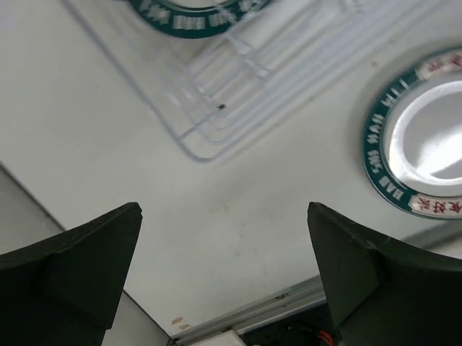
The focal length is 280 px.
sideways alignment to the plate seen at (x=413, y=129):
8 inches right
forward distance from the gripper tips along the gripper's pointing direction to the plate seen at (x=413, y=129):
6 inches
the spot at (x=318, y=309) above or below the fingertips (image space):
Below
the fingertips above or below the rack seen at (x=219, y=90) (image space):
Below
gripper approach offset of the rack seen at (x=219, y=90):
8 inches
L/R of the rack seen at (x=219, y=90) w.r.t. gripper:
Left
